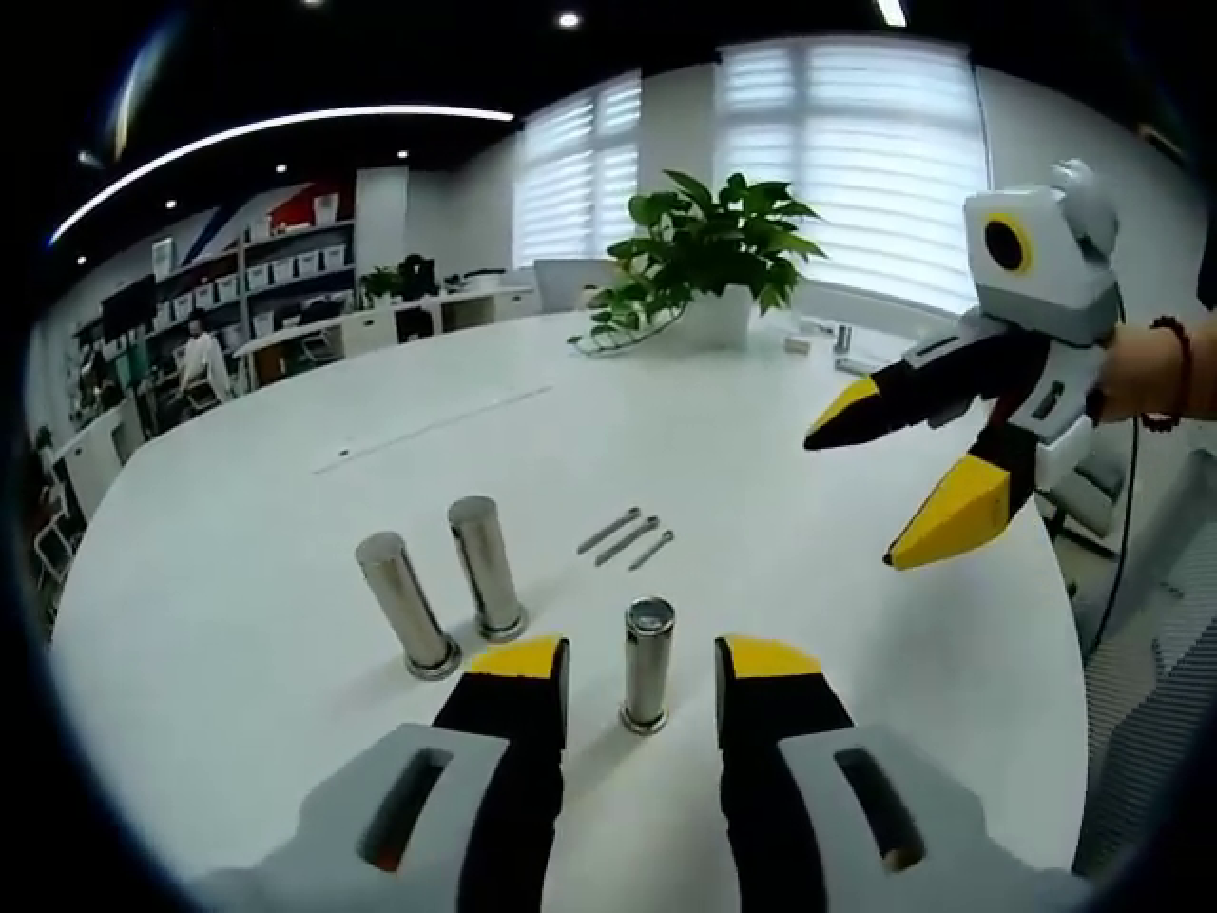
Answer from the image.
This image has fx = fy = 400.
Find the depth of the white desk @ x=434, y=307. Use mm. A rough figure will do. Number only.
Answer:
3483
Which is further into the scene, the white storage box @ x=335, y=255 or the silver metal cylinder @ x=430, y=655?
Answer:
white storage box
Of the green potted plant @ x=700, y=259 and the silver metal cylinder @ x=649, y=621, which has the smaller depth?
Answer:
silver metal cylinder
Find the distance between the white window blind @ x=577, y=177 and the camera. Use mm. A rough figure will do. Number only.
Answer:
3195
